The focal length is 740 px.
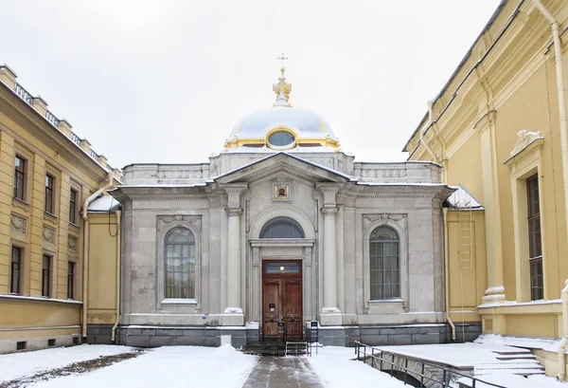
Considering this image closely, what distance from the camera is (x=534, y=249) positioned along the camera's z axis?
73.5ft

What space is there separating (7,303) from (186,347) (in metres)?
6.20

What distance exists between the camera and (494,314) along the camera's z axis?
24984 mm

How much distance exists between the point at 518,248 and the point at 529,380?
5.83 m

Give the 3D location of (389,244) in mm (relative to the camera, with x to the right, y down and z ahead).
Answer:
(3895, 1851, 27297)

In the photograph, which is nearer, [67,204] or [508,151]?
[508,151]

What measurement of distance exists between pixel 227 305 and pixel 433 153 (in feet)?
47.0

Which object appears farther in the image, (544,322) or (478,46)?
(478,46)

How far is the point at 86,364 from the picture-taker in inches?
777

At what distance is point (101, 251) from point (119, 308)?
226cm

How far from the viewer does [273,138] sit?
28.8m

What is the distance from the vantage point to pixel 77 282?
28109mm

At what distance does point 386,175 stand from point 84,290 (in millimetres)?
11962

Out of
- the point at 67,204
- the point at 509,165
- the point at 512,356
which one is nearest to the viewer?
the point at 512,356

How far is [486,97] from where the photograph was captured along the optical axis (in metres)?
26.1

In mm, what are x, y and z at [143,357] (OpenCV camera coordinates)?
(-4148, 4804, 21828)

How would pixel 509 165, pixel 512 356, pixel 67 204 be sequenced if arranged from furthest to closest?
1. pixel 67 204
2. pixel 509 165
3. pixel 512 356

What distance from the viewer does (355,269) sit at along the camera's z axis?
26766 mm

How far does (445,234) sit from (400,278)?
90.8 inches

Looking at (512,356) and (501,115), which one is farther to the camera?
(501,115)

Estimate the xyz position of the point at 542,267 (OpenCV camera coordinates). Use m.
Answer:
(7.36, 2.10, 21.03)

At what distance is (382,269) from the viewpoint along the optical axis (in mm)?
27125

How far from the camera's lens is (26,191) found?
24.9 m
